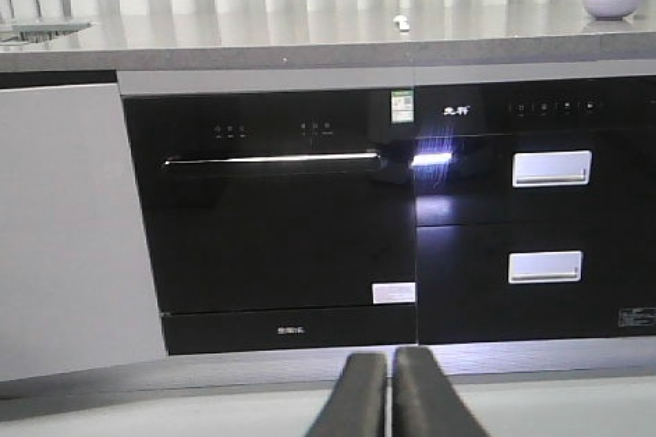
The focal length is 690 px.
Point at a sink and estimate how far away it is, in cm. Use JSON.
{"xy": [11, 31], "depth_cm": 170.3}
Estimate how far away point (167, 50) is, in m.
1.311
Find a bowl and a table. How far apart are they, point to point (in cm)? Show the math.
Bowl: at (612, 3), depth ~ 152.7 cm
Table: at (234, 50), depth ~ 131.2 cm
Offset across the image ~ 79.9 cm
Depth offset = 152.7 - 131.2 = 21.5 cm
Distance = sqrt(offset across the image**2 + depth offset**2) = sqrt(79.9**2 + 21.5**2) = 82.7 cm
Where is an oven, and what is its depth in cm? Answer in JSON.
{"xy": [275, 209], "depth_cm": 143.9}
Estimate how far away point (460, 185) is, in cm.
143.1
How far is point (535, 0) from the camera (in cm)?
195.3
